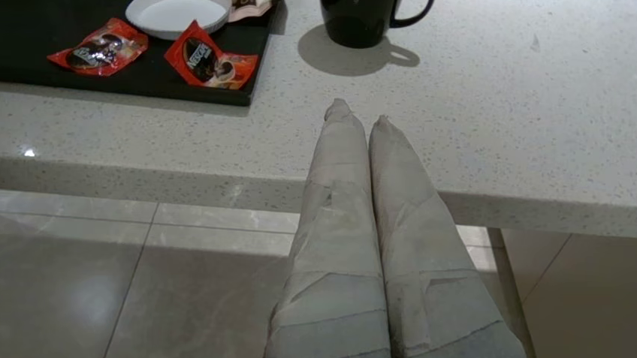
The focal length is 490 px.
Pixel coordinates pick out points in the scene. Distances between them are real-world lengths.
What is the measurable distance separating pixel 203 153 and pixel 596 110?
36.5 cm

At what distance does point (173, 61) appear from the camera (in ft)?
1.34

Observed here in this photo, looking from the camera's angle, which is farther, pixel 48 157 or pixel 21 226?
pixel 21 226

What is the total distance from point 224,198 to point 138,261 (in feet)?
3.20

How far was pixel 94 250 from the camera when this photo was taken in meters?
1.25

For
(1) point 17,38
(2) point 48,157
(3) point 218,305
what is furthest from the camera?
(3) point 218,305

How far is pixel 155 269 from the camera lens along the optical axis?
123.3 cm

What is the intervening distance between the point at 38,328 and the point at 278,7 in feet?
3.24

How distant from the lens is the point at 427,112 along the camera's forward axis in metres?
0.43

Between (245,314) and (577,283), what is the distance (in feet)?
2.41

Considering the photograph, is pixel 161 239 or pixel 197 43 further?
pixel 161 239

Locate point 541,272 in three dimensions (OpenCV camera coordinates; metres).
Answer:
(0.494, 0.206, 1.061)

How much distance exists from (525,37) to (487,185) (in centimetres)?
25.0

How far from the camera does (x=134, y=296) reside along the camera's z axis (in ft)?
3.88

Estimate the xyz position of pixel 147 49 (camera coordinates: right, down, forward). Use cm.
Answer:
(-15.9, -12.1, 45.0)

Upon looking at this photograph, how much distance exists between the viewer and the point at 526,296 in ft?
3.68

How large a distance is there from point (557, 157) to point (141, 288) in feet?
3.46

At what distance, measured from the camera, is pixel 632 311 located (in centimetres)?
76.1

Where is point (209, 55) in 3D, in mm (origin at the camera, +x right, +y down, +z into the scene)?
(-97, -110, 430)

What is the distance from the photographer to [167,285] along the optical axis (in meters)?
1.21

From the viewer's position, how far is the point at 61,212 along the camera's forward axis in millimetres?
1312

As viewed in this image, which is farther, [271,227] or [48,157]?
[271,227]

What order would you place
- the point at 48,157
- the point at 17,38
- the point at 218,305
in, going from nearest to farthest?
the point at 48,157 → the point at 17,38 → the point at 218,305
